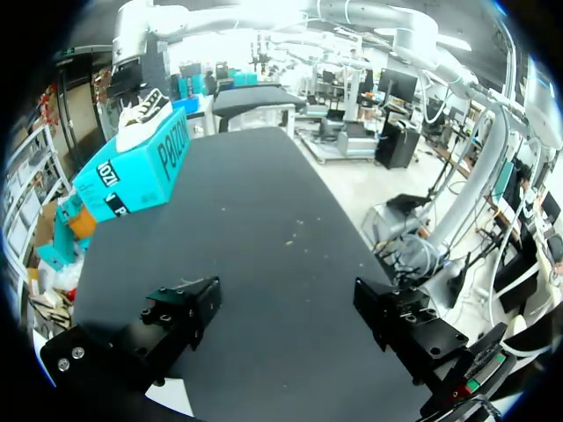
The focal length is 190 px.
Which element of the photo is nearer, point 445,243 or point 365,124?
point 445,243

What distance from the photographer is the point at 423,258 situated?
0.802 metres

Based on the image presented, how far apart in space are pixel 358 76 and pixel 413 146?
106.7 centimetres

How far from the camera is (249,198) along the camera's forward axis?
16.20 inches

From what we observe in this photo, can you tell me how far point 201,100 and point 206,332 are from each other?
6.070 ft

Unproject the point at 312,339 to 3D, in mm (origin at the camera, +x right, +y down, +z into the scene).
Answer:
(37, 171, 216)

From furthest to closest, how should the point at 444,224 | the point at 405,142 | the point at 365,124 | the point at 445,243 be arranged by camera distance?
the point at 365,124
the point at 405,142
the point at 445,243
the point at 444,224

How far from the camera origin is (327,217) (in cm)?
37.8

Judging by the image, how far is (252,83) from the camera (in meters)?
2.286

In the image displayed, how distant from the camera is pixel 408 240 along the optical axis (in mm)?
857

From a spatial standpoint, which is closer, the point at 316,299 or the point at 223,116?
the point at 316,299

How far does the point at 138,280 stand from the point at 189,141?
0.559 m

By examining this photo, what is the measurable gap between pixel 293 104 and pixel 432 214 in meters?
1.651

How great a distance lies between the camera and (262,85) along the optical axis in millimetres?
2216

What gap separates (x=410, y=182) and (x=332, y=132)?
1.176 meters

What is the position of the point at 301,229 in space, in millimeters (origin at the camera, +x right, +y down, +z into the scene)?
(28, 25, 353)

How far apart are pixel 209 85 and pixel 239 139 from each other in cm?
457.1

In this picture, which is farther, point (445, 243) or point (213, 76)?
point (213, 76)

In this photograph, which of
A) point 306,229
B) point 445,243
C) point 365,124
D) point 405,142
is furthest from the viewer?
point 365,124

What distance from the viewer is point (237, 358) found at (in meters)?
0.191

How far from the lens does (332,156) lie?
190.2 cm

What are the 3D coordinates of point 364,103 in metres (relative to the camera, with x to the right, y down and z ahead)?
(1.061, -1.536, 2.025)

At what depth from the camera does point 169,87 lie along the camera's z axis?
1158 mm
